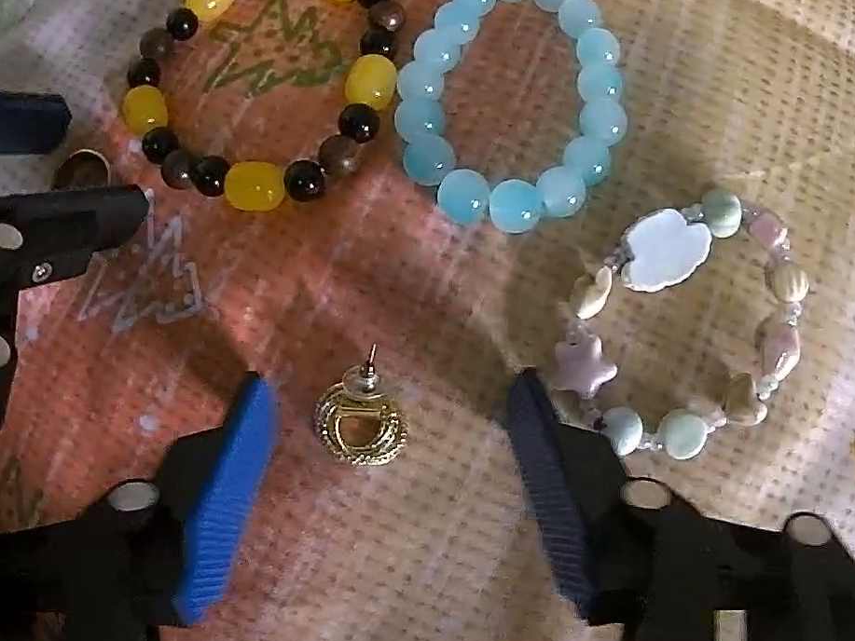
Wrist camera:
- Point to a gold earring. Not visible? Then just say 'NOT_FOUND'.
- 363,429
